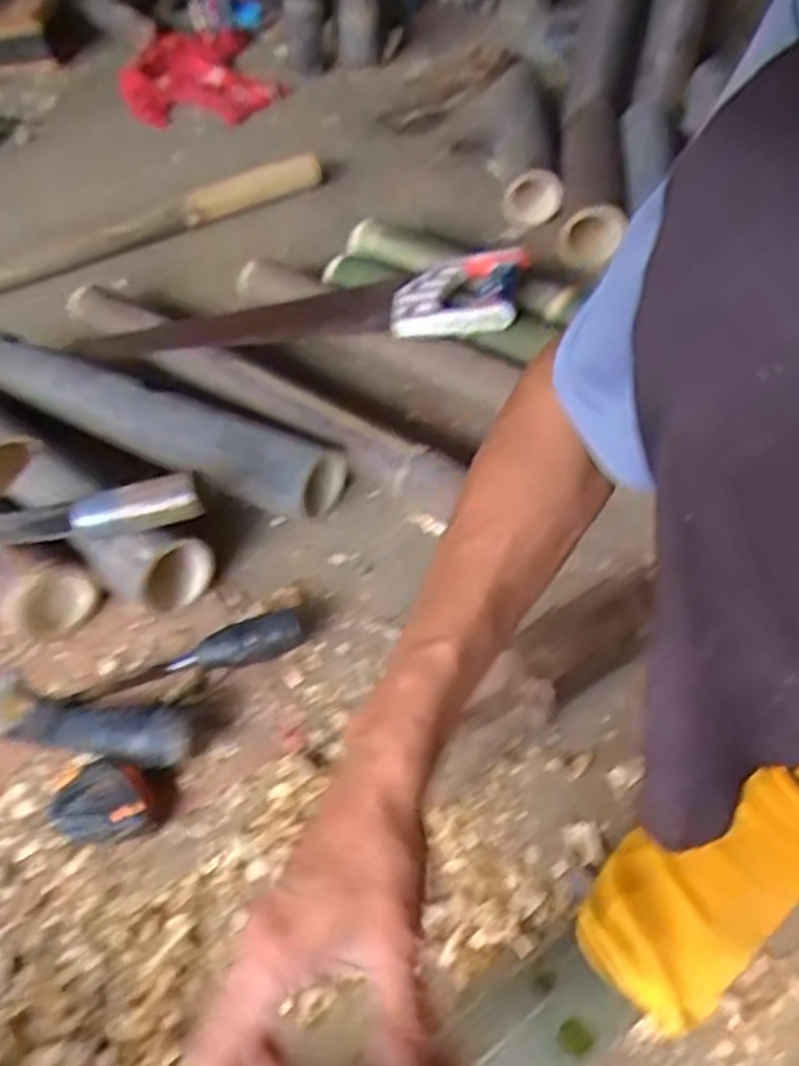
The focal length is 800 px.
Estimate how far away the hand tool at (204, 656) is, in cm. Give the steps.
Opposite edges: (68, 700), (310, 620)
True size across the view ≈ 21.6 cm
Size in pixels = √((310 − 68)² + (700 − 620)²) = 255 px
Depth = focal length × true size / size in pixels = 800 × 21.6 / 255 = 67.8 cm
